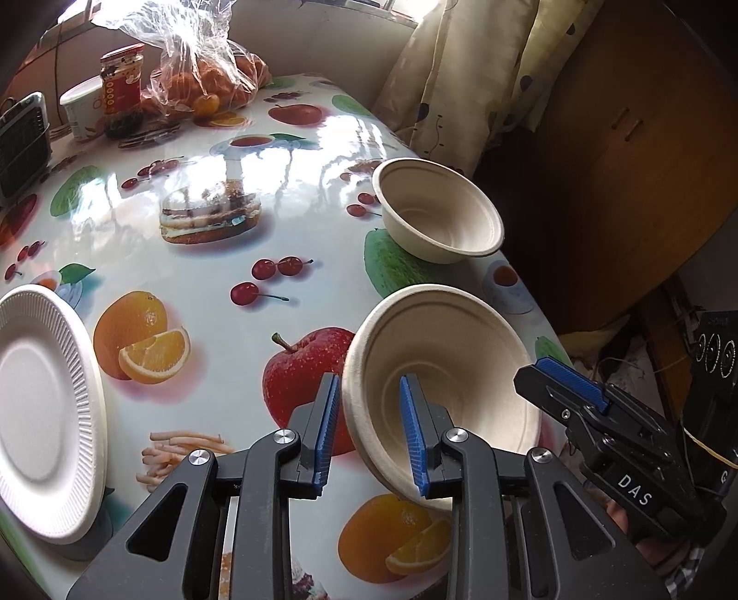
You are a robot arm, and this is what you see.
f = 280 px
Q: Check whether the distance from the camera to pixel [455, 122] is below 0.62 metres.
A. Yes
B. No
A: A.
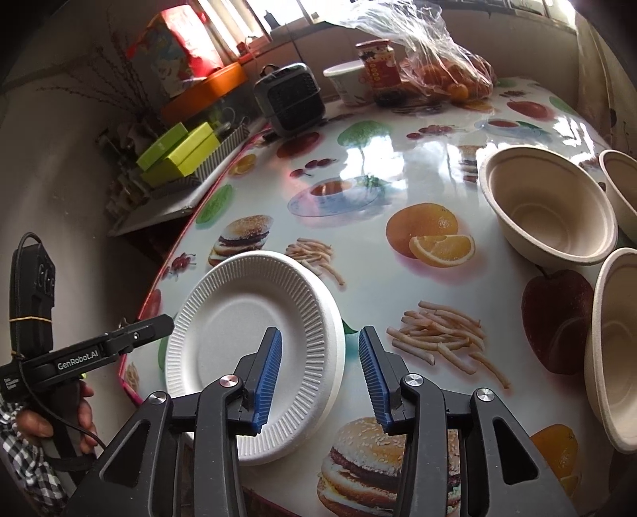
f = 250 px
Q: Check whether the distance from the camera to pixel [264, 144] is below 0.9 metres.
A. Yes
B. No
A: A.
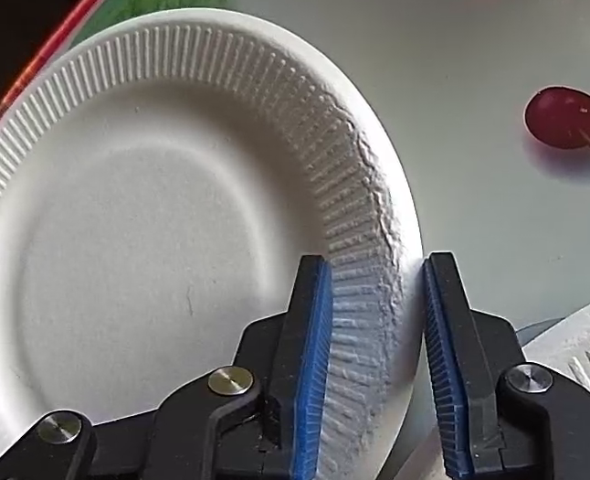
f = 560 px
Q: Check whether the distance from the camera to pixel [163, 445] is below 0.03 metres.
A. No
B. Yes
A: A.
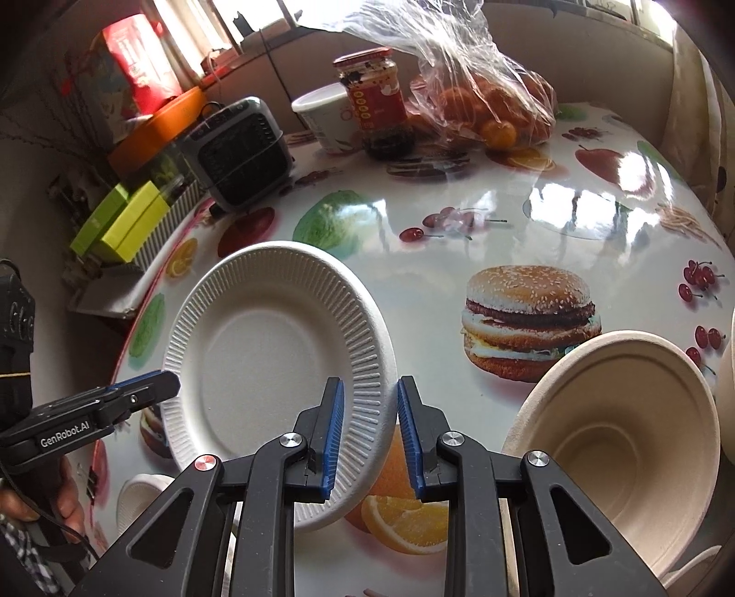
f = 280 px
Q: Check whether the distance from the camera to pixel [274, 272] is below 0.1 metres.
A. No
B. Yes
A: A.
